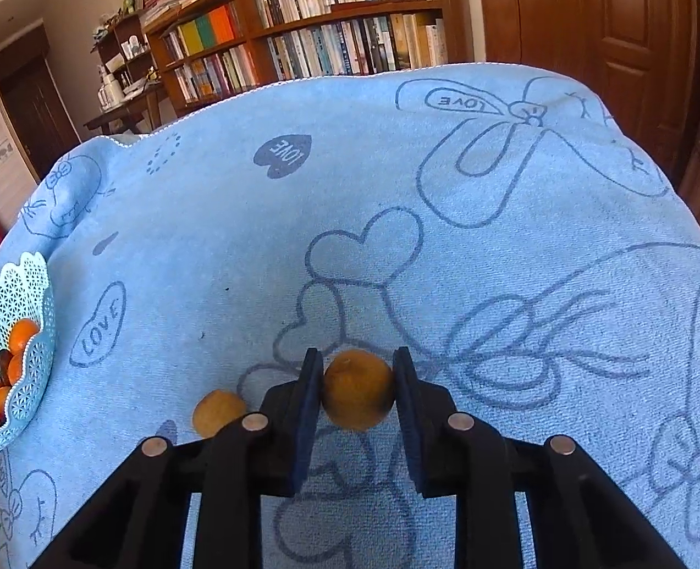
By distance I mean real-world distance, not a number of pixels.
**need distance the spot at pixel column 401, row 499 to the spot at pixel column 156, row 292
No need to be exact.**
Just about 8 in.

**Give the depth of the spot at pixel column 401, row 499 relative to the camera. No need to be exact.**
Roughly 5 in.

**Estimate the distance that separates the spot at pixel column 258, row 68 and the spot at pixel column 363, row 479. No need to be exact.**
Approximately 59 in.

